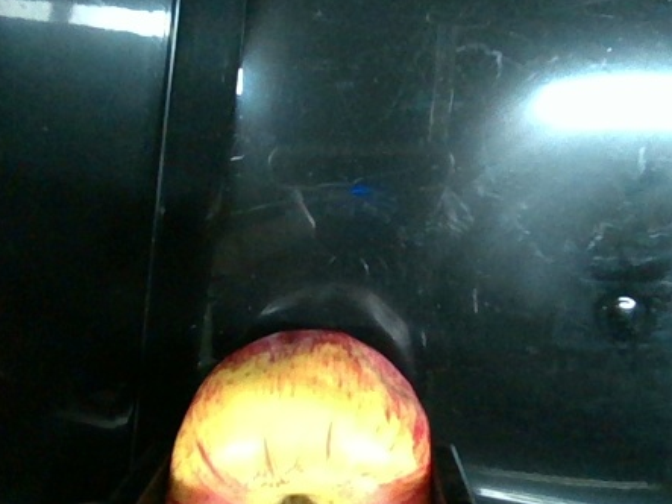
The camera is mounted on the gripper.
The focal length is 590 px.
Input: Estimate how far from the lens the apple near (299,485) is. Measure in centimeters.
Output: 12.7
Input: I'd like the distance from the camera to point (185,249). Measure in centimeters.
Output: 18.5
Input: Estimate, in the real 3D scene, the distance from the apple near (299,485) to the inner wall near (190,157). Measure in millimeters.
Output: 102
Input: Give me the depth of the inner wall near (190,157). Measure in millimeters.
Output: 180
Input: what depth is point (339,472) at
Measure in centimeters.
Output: 12.6
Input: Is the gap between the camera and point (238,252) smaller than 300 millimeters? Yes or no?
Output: yes
